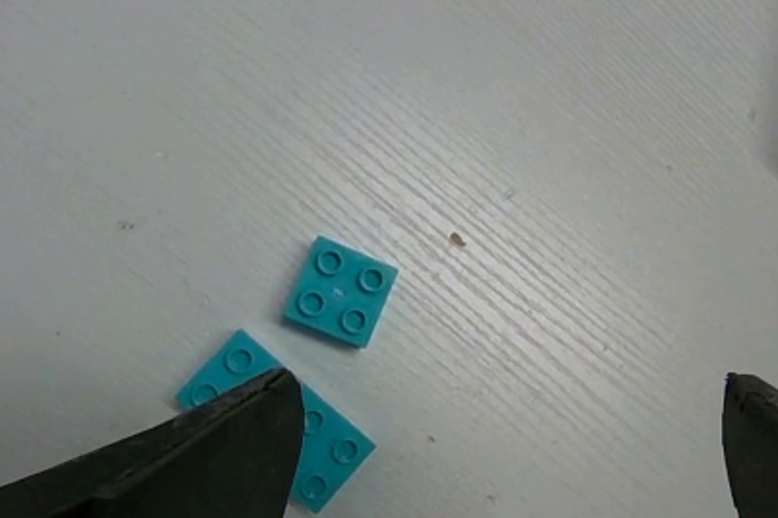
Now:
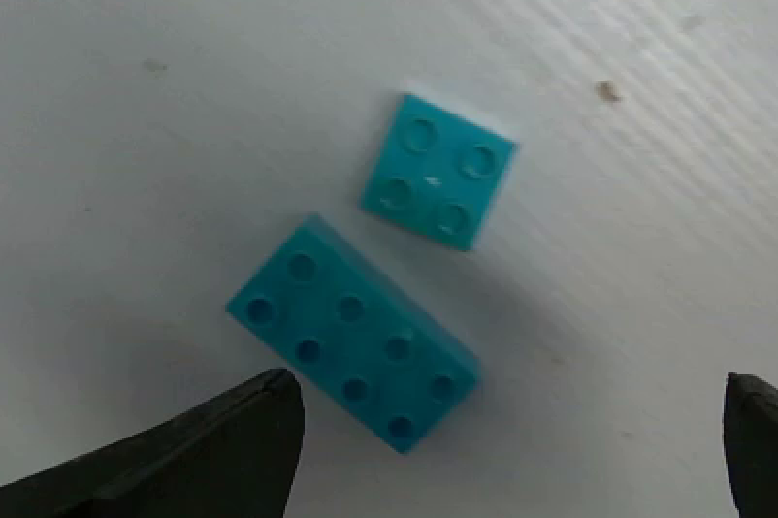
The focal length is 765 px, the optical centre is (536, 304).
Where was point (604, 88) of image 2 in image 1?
[454, 236]
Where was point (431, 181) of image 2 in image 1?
[338, 293]
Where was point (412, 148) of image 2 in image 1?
[323, 271]
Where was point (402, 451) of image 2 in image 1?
[315, 510]
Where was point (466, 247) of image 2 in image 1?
[365, 343]
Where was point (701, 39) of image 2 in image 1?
[518, 204]
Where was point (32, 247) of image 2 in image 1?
[3, 363]
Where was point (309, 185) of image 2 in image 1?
[239, 308]
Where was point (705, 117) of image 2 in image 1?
[525, 255]
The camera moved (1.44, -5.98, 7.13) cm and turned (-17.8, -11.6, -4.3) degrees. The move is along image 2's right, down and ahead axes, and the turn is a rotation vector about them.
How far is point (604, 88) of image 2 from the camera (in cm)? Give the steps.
Match in image 1: (454, 236)
Lens distortion: small
Without the rotation = (454, 236) rotated by (17.8, 11.6, 4.3) degrees = (626, -20)
Shift in y = -20 - 88 = -108 px
Pixels from centre = -20 - 304 = -324 px
Depth = (focal length * move down - pixels from centre * move ahead) / shift = (765 * (-5.98) - (-324) * 7.13) / (-108) = (-4574.7 - (-2310.12)) / (-108) = -2264.58 / (-108) = 21.0 cm
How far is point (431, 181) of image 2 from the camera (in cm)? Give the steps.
Match in image 1: (338, 293)
Lens distortion: small
Without the rotation = (338, 293) rotated by (17.8, 11.6, 4.3) degrees = (502, 40)
Shift in y = 40 - 181 = -141 px
Pixels from centre = 40 - 304 = -264 px
Depth = (focal length * move down - pixels from centre * move ahead) / shift = (765 * (-5.98) - (-264) * 7.13) / (-141) = (-4574.7 - (-1882.32)) / (-141) = -2692.38 / (-141) = 19.1 cm
